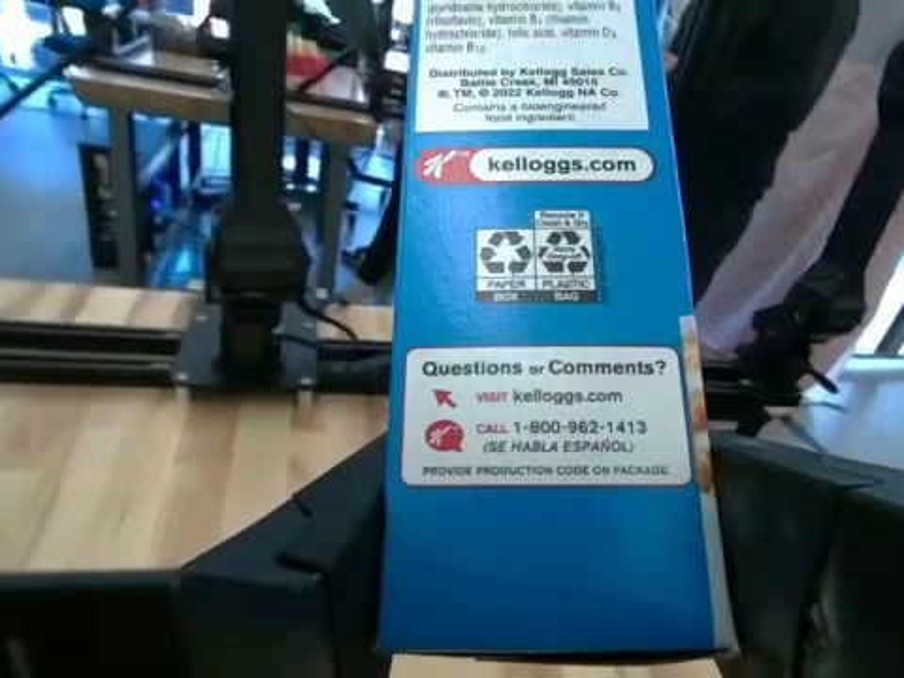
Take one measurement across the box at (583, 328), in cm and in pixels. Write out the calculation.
Physical size ≈ 4.0 cm
Edge pixels: (396, 328), (694, 328)
Size in pixels = 694 − 396 = 298 px
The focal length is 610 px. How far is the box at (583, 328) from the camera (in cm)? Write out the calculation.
Depth = focal length × physical size / size in pixels = 610 × 4.0 / 298 = 8.2 cm
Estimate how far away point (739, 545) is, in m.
0.073
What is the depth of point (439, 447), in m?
0.078
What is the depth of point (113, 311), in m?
0.657
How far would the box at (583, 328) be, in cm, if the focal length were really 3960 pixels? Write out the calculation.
Depth = focal length × physical size / size in pixels = 3960 × 4.0 / 298 = 53.2 cm
